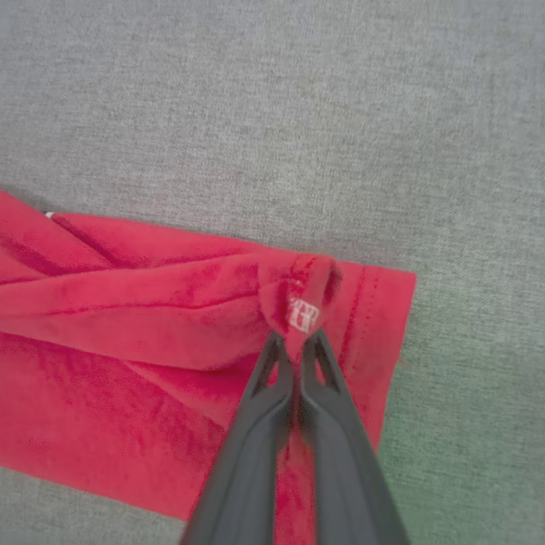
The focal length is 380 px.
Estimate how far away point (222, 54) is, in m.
0.168
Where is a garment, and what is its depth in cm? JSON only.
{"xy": [39, 339], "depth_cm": 14.5}
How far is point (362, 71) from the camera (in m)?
0.159
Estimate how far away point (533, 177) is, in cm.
14.5
